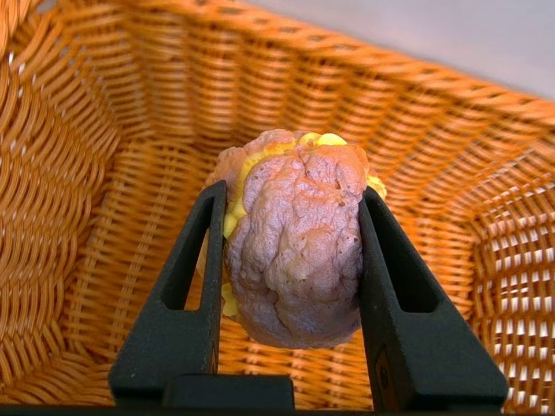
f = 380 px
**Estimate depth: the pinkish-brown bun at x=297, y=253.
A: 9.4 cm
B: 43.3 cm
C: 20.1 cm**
A

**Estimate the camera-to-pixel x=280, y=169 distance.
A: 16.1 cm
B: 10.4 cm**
B

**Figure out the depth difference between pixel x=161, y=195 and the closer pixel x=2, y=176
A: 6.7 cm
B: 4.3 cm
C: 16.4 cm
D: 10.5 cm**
A

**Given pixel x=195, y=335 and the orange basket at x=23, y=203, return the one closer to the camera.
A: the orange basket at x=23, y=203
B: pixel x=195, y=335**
B

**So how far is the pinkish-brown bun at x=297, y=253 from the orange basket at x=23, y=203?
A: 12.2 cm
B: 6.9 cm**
A

